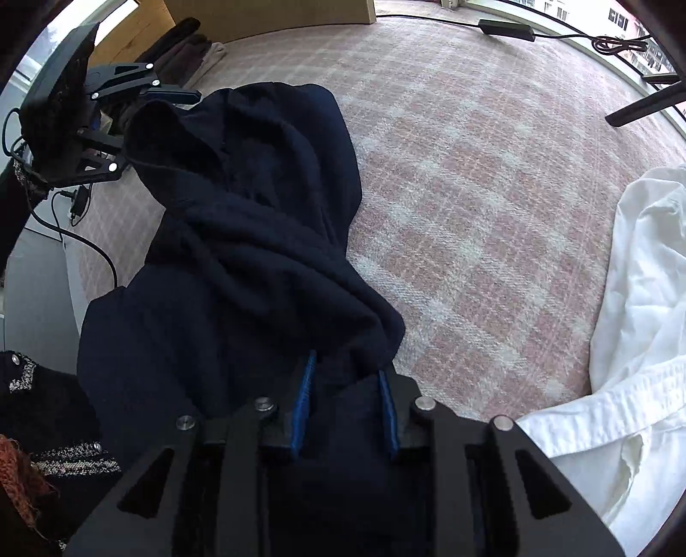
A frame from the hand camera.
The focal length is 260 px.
between the point at [529, 444] and the point at [303, 392] which is further from camera
Answer: the point at [303, 392]
checking depth order, the point at [463, 144] or the point at [373, 89] nearer the camera?
Answer: the point at [463, 144]
What is the direct line distance between the point at [303, 392] and the point at [534, 153] (centimeters)?
Answer: 22.3 cm
Does the point at [534, 153] lie beyond 9 cm of the camera?
Answer: yes
Where along the depth axis is the point at [455, 130], counting from the camera (centimeters)?
Answer: 16.8 cm
